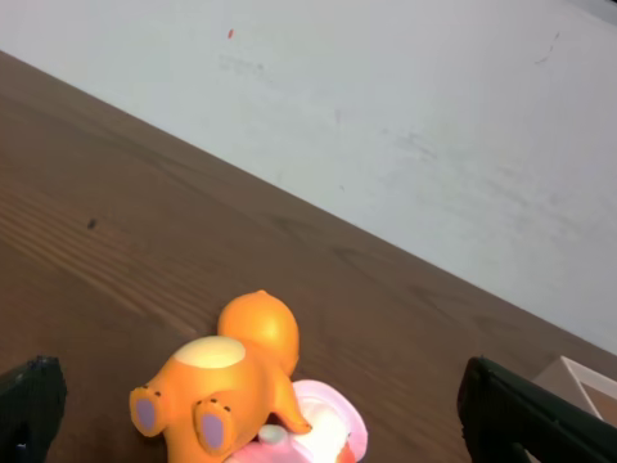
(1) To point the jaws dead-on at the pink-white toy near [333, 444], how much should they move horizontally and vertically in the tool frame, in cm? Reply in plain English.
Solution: Aligning the claw with the pink-white toy near [333, 444] in the end effector's frame takes 4.5cm right and 13.9cm down.
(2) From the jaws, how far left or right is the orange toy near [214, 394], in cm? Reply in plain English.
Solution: The arm's lateral step to align the jaws with the orange toy near [214, 394] is 2.0cm left.
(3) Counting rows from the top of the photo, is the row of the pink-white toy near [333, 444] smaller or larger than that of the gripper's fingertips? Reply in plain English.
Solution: The row number is larger for the pink-white toy near [333, 444].
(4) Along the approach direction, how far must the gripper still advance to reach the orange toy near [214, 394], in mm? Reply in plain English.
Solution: Along the tool axis, the orange toy near [214, 394] sits beyond the tool tip by 82mm.
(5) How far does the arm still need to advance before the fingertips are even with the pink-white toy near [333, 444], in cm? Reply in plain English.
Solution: Moving straight along its axis, the tool tip reaches the level of the pink-white toy near [333, 444] after 8.8cm.
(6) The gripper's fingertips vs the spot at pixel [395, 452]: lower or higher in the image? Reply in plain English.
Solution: The gripper's fingertips are higher in the image.
